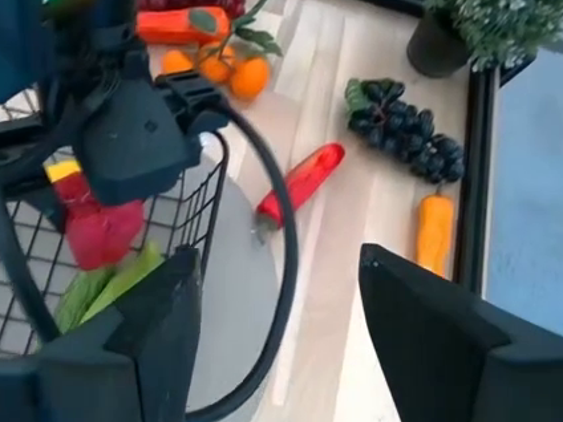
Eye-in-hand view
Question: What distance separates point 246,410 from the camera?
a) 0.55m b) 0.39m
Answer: b

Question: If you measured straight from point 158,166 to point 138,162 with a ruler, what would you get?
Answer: 0.01m

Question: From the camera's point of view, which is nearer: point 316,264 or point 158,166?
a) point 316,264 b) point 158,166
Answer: b

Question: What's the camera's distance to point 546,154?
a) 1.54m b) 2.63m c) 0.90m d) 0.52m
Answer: a

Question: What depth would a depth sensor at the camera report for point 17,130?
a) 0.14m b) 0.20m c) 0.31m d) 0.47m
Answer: b

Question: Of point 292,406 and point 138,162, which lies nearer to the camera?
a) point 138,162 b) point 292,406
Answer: a

